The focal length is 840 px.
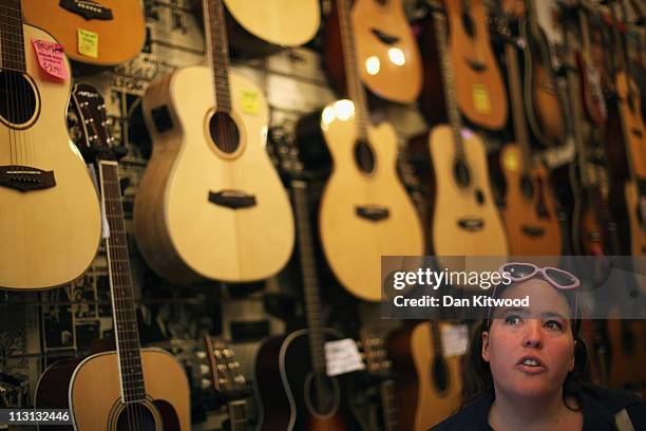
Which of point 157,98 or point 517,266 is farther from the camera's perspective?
point 157,98

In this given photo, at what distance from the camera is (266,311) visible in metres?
2.46

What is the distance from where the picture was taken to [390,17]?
2889 mm

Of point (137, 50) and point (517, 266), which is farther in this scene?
point (137, 50)

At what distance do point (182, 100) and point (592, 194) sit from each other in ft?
5.09

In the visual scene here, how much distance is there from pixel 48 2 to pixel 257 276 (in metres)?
0.83

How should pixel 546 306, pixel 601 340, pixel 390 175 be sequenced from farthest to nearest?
pixel 390 175, pixel 601 340, pixel 546 306

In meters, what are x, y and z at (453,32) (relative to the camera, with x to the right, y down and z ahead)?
(0.49, -0.69, 3.14)

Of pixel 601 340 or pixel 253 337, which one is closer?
pixel 601 340

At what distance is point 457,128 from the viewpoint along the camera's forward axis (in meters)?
2.91

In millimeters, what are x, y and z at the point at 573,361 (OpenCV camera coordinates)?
(371, 216, 1235)

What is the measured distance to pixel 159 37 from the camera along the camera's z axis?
2.37 m

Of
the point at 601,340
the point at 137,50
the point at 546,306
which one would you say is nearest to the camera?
the point at 546,306

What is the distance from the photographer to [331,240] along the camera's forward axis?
2.35 m

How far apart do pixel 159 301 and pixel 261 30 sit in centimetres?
83

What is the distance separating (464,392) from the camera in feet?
4.45

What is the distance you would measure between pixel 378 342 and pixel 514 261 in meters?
1.15

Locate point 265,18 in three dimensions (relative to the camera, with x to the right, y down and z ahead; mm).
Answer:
(-167, -573, 2430)

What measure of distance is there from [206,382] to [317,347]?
1.08 ft

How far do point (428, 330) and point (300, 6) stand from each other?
1.06 metres

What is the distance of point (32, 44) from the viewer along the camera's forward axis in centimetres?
179

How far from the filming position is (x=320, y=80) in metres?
2.80

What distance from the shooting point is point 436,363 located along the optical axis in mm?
2557
